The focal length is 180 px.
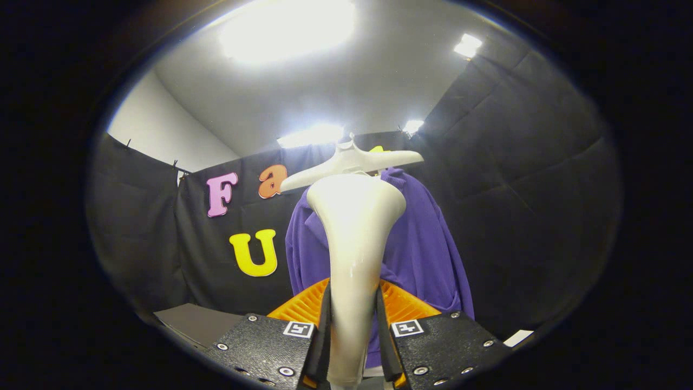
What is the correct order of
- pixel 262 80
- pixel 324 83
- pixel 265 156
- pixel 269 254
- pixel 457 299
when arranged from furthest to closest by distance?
1. pixel 324 83
2. pixel 262 80
3. pixel 265 156
4. pixel 269 254
5. pixel 457 299

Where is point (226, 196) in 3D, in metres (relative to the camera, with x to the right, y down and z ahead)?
(-0.758, -0.040, 0.885)

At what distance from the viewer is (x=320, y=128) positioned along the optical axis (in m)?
2.378

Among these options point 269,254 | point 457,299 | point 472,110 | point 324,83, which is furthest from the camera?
point 324,83

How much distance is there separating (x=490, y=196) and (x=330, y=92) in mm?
2014

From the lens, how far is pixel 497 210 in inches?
21.94

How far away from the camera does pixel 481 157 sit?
618 mm

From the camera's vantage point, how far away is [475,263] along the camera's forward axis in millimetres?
661

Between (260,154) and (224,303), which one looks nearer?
(224,303)

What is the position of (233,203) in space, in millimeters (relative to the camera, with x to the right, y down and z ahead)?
(-693, 12, 880)

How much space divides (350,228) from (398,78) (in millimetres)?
2267

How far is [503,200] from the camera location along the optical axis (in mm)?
524

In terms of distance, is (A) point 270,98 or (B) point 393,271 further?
(A) point 270,98

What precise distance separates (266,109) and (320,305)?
2.401 m

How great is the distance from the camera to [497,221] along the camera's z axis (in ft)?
1.816

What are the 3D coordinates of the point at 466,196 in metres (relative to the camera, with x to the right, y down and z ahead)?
(0.562, -0.029, 0.743)

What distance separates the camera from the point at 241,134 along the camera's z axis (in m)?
2.048

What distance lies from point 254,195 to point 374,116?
6.931 ft

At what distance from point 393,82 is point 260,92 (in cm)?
155.1

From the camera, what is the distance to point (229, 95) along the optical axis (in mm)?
1268

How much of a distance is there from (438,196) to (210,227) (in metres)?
1.339

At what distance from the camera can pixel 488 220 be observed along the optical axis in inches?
23.98
